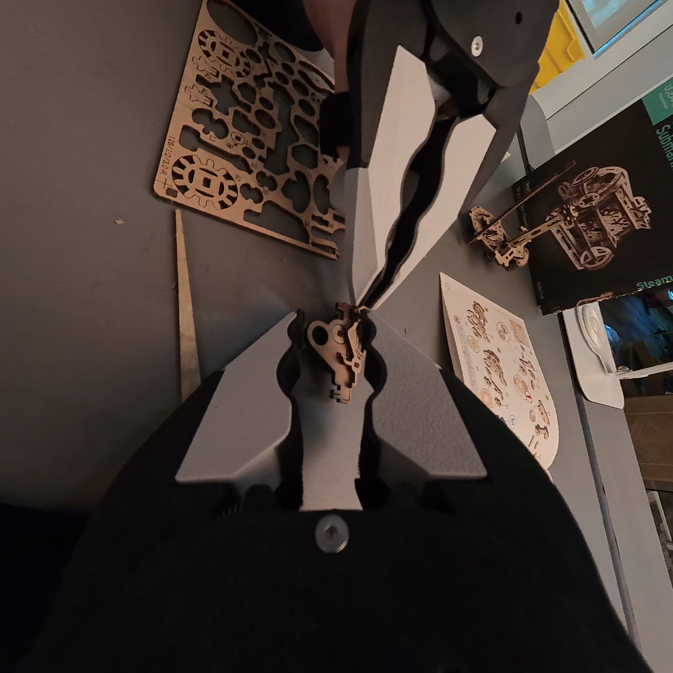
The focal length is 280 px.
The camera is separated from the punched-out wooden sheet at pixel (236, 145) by 159 millimeters.
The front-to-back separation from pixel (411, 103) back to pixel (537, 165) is 386 millimeters.
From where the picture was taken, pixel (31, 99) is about 113 millimeters away.
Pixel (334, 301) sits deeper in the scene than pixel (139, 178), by 45 millimeters.
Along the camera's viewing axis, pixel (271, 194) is 163 millimeters out.
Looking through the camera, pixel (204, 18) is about 169 millimeters away.
